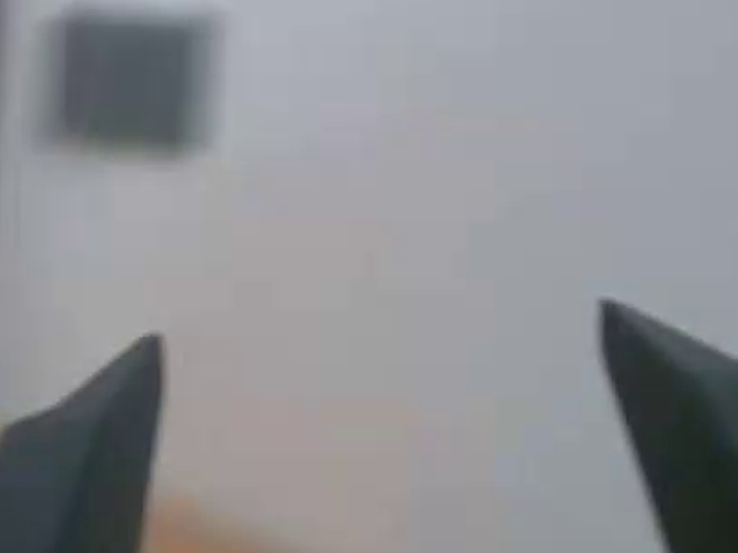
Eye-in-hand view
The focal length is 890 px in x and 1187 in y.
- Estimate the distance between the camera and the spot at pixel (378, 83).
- 24.5 in
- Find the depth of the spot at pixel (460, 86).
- 23.9 in
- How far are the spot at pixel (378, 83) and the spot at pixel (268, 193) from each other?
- 4.1 in
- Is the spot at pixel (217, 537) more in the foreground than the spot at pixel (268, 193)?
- yep
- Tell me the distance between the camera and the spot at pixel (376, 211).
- 25.2 in
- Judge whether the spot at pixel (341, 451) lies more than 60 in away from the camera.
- nope
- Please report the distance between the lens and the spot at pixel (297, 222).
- 25.8 in
